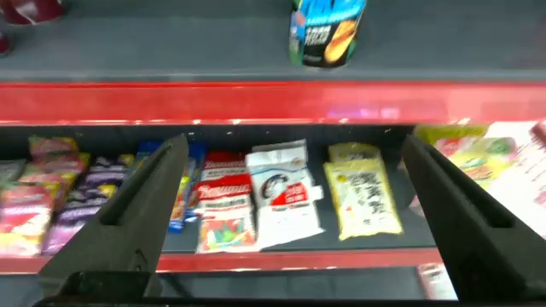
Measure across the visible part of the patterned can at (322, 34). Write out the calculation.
True size ≈ 6.0 cm
Edge pixels: (289, 34), (357, 34)
Apparent size = 357 - 289 = 68 px
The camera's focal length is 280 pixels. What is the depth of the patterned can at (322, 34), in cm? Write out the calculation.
Distance from the camera = focal length · true size / apparent size = 280 · 6.0 / 68 = 24.7 cm
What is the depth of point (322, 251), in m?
0.59
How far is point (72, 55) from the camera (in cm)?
29.0
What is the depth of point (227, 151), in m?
0.76
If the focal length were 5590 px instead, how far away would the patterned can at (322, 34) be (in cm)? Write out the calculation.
Distance from the camera = focal length · true size / apparent size = 5590 · 6.0 / 68 = 493.2 cm
